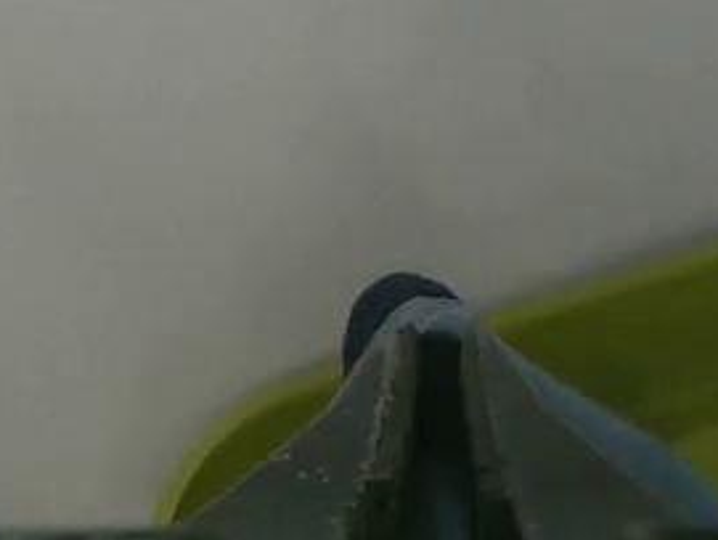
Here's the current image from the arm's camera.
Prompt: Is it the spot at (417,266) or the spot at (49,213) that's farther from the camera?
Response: The spot at (417,266)

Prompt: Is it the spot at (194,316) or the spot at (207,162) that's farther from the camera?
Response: The spot at (194,316)

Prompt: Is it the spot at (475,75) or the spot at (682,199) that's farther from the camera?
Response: The spot at (682,199)

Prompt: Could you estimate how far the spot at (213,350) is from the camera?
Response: Around 0.430 metres

